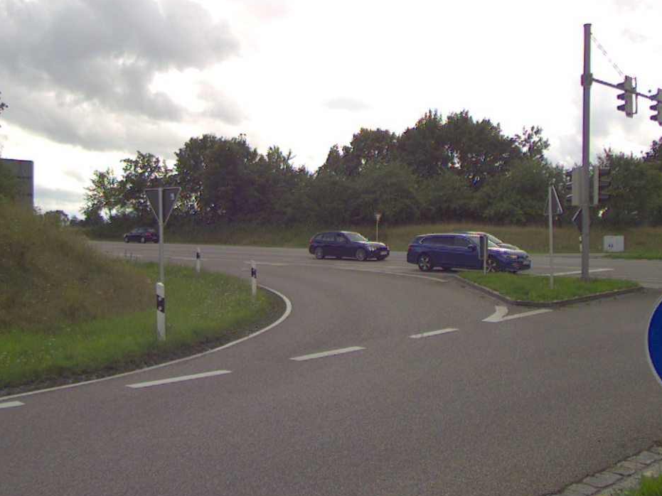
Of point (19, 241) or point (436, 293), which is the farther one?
point (436, 293)

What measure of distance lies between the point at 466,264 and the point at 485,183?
41.3m

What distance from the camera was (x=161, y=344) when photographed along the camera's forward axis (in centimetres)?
1101

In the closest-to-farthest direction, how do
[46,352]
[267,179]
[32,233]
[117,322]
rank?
[46,352]
[117,322]
[32,233]
[267,179]

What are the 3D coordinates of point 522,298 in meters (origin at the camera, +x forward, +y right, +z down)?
(17.43, 4.53, 1.18)

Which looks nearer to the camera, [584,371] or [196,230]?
[584,371]

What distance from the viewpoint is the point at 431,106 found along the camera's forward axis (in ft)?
262

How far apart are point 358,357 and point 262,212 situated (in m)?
61.9

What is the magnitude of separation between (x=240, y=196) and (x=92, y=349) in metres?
63.8

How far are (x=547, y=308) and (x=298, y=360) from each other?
7.93 m

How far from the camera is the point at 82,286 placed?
55.4 ft

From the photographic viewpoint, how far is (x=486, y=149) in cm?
7751

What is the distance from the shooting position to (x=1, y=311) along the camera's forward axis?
12943 mm

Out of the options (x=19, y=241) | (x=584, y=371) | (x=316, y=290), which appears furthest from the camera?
(x=316, y=290)

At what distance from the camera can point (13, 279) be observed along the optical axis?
14.8 m

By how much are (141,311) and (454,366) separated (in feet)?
29.3

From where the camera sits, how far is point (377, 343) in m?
11.3

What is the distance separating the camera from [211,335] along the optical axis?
12.2 metres

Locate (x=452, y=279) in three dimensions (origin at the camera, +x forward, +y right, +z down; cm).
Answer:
(2277, 380, 95)

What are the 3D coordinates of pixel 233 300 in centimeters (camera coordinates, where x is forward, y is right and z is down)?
(1688, -239, 124)

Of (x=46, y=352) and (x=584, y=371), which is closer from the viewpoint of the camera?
(x=584, y=371)

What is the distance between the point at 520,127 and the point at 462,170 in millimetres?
7436

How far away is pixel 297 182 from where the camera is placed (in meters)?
69.3
